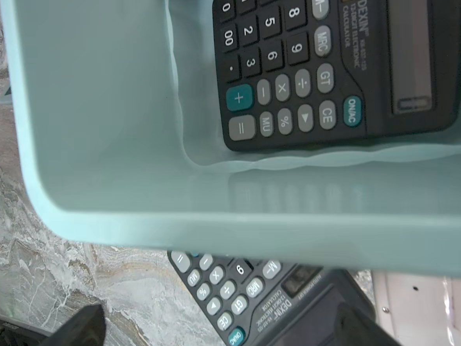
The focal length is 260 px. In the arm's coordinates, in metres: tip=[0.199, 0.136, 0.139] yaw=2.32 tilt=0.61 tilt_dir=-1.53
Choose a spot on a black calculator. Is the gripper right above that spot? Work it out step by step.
Black calculator: at (337, 37)
Spot straight below the gripper: (290, 235)
Error right in the picture ~ 0.025 m
Error up in the picture ~ 0.120 m
Picture right, in the arm's axes = (cos(yaw), sin(yaw)) = (cos(2.32), sin(2.32)) = (-0.681, 0.732)
Picture up, in the arm's axes = (-sin(yaw), cos(yaw)) = (-0.732, -0.681)
Move = error right * picture right + error up * picture up = 0.025 * (-0.681, 0.732) + 0.120 * (-0.732, -0.681) = (-0.105, -0.063) m
Goal = tip + move = (0.199, 0.136) + (-0.105, -0.063) = (0.094, 0.073) m
Distance to move = sqrt((-0.105)**2 + (-0.063)**2) = 0.122 m
Lined up (within 0.02 m)? 0.122 >= 0.02, so no
